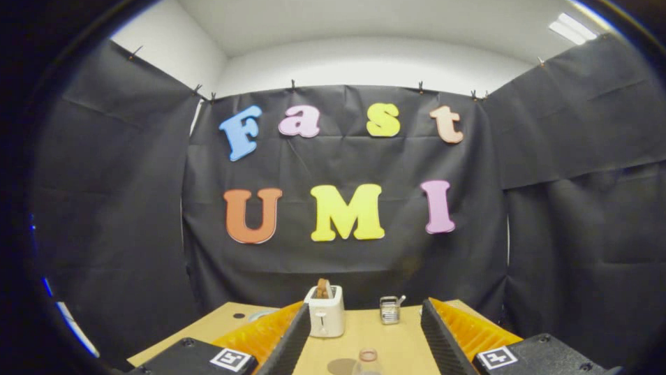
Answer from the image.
Which is further off, the white toaster seen at <325, 311> or the small metallic cup seen at <390, 309>?
the small metallic cup
If I'm looking through this camera, how far away is the surface at <303, 174>?
116.7 cm
Find the distance between the coaster seen at <342, 366> and the camera.
43.6 cm
Any idea how far the small metallic cup seen at <390, 309> is from the white toaster seen at <325, 311>?
27.3 cm
Estimate how far from the lens the surface at <391, 56> is.
154.0 cm
